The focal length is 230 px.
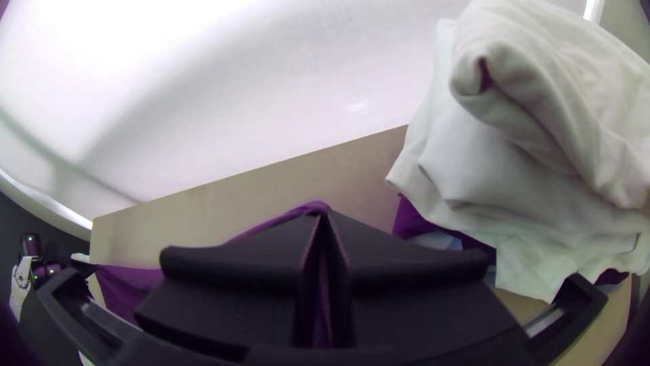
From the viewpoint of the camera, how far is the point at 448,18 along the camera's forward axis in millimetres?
240

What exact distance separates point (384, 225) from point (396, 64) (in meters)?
0.219

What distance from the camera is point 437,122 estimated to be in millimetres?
108

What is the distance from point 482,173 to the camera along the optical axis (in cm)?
8.2

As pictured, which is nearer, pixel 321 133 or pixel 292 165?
pixel 292 165

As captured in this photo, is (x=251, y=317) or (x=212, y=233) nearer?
(x=251, y=317)

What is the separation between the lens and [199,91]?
11.39 inches

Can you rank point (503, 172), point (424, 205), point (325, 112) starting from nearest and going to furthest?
point (503, 172)
point (424, 205)
point (325, 112)

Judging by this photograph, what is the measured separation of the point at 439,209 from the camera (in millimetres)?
127

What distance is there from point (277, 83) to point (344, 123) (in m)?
0.119

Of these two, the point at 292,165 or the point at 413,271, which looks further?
the point at 292,165

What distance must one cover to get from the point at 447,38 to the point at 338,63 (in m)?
0.174

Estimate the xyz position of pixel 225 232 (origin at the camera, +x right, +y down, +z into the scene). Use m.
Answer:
(-0.131, 0.101, 0.275)

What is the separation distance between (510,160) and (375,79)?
0.271 meters

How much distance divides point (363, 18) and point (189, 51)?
217mm

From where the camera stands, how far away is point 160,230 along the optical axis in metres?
0.314

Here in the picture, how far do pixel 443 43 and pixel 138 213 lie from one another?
55.8cm

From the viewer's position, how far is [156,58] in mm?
222

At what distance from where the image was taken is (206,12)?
0.644 feet

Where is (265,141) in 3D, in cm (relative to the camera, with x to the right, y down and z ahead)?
(-10.5, -2.5, 40.0)

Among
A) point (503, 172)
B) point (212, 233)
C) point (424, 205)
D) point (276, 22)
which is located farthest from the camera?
point (212, 233)

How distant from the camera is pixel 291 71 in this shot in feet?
0.967

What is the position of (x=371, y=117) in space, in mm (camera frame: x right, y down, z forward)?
(66, -54, 328)
